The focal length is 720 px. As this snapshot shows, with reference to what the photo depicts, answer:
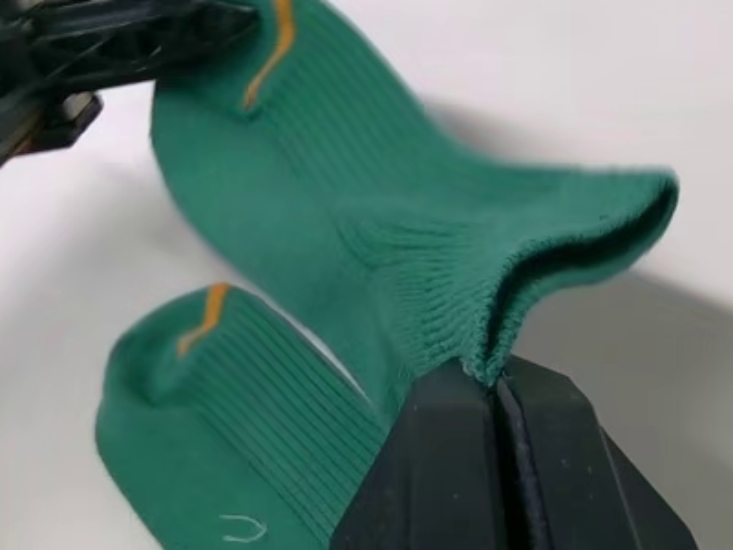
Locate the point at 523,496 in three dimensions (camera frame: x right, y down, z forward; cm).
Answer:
(1.5, 2.0, 6.4)

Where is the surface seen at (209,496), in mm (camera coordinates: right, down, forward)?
(-47, 67, 217)

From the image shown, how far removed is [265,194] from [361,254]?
54 millimetres

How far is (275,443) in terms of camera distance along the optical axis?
8.43 inches

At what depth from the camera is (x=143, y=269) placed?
31.6 cm

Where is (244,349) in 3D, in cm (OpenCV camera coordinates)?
(-3.9, 2.4, 23.4)

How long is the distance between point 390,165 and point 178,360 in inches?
3.97

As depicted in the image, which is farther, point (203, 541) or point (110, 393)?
point (110, 393)

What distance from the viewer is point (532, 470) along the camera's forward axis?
0.213ft

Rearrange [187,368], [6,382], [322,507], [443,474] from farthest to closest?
[6,382] > [187,368] > [322,507] > [443,474]

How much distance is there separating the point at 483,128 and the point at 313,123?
63mm

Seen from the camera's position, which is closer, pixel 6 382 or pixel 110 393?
pixel 110 393

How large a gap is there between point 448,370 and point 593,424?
2.1 centimetres

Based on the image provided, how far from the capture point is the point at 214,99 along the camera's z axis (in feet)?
0.813

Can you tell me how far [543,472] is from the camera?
2.53 inches

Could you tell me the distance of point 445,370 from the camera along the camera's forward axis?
0.086 m

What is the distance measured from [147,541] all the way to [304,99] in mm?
151

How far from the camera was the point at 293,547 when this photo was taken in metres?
0.195

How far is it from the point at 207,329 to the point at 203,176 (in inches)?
2.11

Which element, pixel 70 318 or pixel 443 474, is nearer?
pixel 443 474

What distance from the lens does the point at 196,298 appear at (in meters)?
0.263

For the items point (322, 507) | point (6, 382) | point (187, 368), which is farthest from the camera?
point (6, 382)

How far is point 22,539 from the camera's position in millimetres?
265
